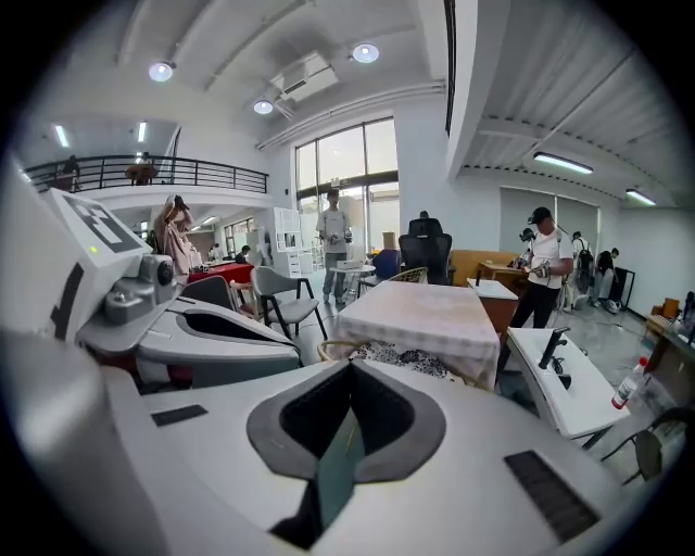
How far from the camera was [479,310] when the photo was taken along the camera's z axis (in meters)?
0.626

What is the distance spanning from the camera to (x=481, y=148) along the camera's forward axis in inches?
80.62

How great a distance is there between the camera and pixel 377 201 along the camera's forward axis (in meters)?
4.390

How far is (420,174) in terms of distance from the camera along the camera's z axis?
3.472 metres

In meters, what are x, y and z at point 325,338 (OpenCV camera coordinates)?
(-0.257, 0.622, 1.628)

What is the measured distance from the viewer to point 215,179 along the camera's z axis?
3.414 metres

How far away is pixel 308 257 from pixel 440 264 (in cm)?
386.1

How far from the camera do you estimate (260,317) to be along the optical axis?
1.255 meters

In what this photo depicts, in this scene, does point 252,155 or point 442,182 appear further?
point 252,155

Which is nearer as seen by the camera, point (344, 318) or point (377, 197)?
point (344, 318)

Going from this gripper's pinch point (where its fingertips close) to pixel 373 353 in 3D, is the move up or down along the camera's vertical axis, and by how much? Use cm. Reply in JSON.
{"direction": "down", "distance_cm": 26.6}

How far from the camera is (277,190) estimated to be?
199.62 inches

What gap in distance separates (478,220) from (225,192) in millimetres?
6735

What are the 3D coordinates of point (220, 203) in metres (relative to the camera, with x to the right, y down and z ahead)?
(-3.660, -2.118, 3.708)

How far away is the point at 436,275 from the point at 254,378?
1.718 metres

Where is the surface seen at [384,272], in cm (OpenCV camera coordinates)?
(46.3, -8.2, 214.6)

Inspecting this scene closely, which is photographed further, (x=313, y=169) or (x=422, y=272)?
(x=313, y=169)

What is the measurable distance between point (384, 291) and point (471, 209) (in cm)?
385.1

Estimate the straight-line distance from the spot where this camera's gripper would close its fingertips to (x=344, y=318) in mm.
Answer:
594

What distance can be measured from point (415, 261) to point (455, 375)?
127.6 centimetres

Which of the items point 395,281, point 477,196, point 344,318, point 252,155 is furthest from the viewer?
point 252,155

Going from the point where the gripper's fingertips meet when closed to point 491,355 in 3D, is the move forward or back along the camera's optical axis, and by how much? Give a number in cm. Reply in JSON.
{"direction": "forward", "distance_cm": 29.9}

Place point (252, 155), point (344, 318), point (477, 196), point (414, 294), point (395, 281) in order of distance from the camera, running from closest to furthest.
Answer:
point (344, 318) < point (414, 294) < point (395, 281) < point (477, 196) < point (252, 155)

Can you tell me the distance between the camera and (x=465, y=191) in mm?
3140

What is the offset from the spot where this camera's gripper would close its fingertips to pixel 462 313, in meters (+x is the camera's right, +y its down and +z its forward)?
(0.492, 0.099, 0.517)

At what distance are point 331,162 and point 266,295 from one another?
516.6cm

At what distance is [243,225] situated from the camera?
547.7 centimetres
